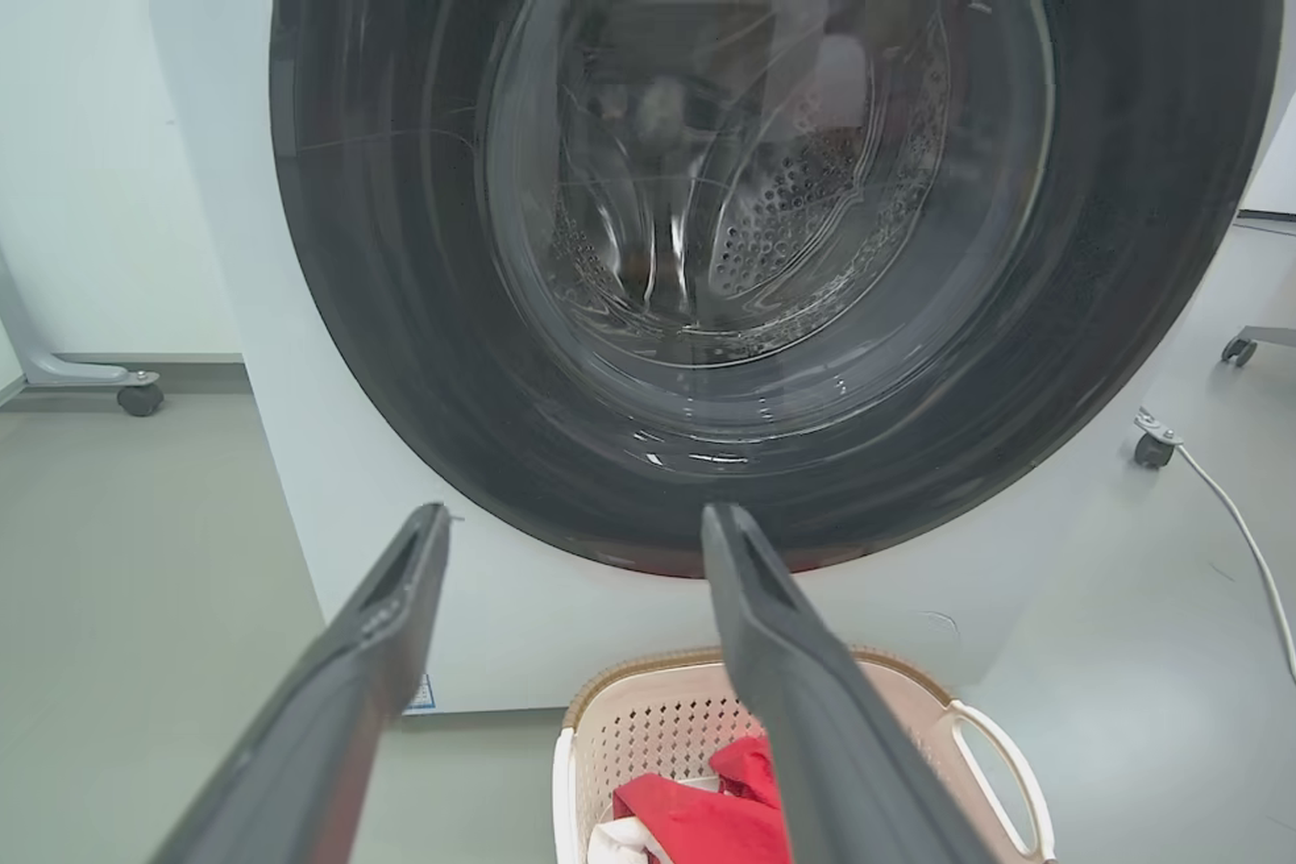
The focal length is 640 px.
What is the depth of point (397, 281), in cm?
32.7
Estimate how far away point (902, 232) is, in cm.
39.0
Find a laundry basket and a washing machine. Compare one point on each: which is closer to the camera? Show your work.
Laundry basket: at (655, 713), depth ≈ 50.0 cm
Washing machine: at (672, 254), depth ≈ 39.6 cm
Comparison: 39.6 < 50.0
Answer: washing machine
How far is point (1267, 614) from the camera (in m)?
0.743
